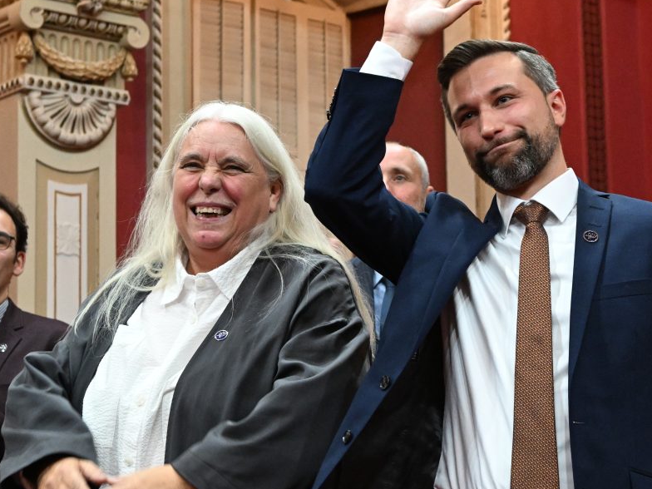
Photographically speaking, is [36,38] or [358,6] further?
[358,6]

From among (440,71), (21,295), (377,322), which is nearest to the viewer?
(440,71)

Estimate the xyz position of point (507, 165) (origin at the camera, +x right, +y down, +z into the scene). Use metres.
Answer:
(0.33, -0.14, 2.03)

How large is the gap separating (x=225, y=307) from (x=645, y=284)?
0.75 m

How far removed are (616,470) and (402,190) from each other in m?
2.12

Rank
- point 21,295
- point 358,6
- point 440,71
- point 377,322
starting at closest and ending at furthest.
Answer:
point 440,71 → point 377,322 → point 21,295 → point 358,6

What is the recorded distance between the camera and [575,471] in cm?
181

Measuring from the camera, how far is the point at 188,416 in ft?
6.35

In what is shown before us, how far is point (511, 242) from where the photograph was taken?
207cm

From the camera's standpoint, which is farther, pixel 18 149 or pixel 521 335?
pixel 18 149

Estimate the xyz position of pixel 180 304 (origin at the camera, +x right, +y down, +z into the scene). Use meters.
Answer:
(-0.27, 0.11, 2.15)

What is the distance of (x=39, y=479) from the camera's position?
193 cm

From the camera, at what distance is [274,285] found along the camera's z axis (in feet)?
6.81

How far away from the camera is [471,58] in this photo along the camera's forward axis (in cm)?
211

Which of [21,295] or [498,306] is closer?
[498,306]

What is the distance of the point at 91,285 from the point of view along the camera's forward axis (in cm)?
445

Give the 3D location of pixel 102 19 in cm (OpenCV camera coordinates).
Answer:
(-88, -88, 450)

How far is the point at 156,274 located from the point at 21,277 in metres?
2.16

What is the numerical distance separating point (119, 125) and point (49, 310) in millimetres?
940

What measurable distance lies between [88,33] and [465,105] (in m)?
2.75

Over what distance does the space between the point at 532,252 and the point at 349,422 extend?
444 mm

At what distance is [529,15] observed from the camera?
6278 mm

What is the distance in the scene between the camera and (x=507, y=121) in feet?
6.71
